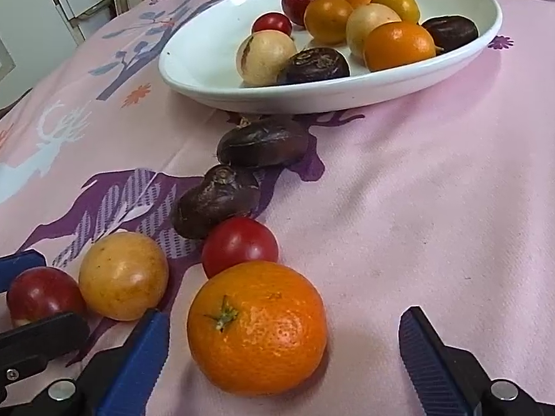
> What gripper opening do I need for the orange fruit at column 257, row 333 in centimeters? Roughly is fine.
Around 4 centimetres, I'd say.
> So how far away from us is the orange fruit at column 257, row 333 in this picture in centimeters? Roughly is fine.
Estimated at 10 centimetres.
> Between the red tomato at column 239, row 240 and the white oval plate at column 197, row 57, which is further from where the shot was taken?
That would be the white oval plate.
